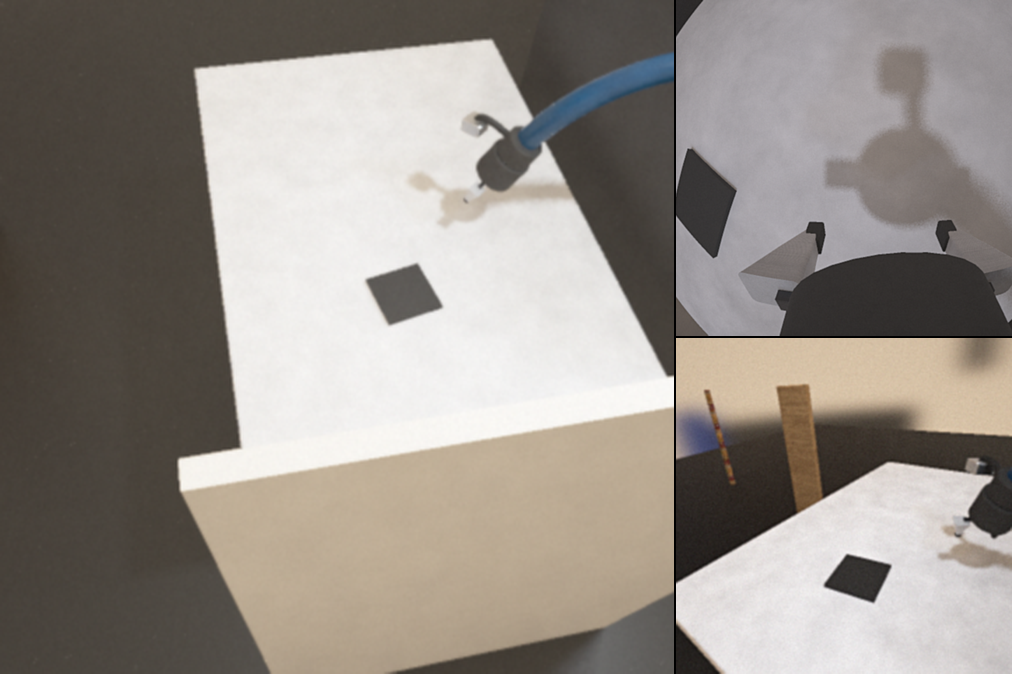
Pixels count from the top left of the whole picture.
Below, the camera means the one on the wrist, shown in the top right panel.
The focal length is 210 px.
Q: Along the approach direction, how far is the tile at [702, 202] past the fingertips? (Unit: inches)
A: Something like 3.1 in.
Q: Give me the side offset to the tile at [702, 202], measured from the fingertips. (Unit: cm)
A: 21.1 cm left.
